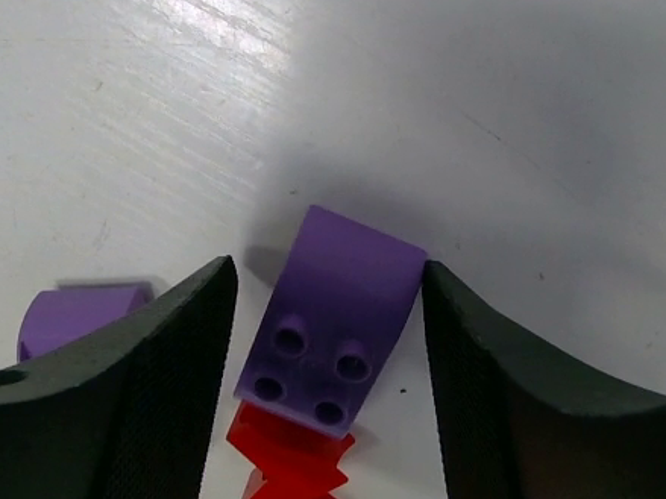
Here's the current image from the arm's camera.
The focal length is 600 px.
What's the span of the purple lego near [340, 305] along its longest direction in meters? Digits only.
Answer:
0.049
Before I do anything, I need to know how wide the purple lego near [340, 305] is. Give it in meters. Digits only.
Answer:
0.030
Depth estimate for the purple lego near [340, 305], please. Give it in meters. Digits only.
Answer:
0.131
